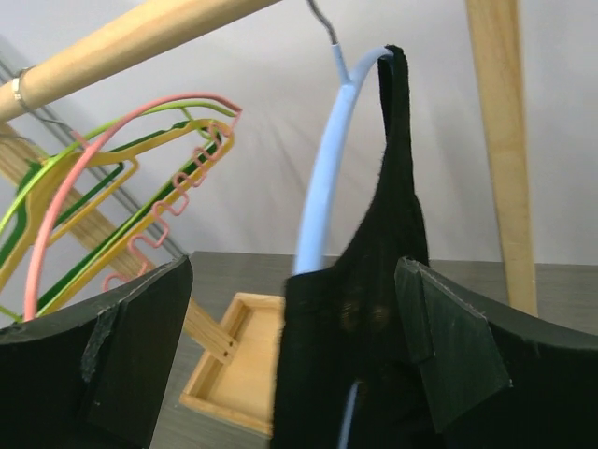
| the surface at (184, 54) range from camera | 57 centimeters. |
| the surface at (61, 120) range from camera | 83 centimeters. |
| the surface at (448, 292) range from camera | 10 centimeters. |
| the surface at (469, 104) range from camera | 45 centimeters. |
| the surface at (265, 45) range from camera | 50 centimeters. |
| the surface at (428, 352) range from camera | 12 centimeters. |
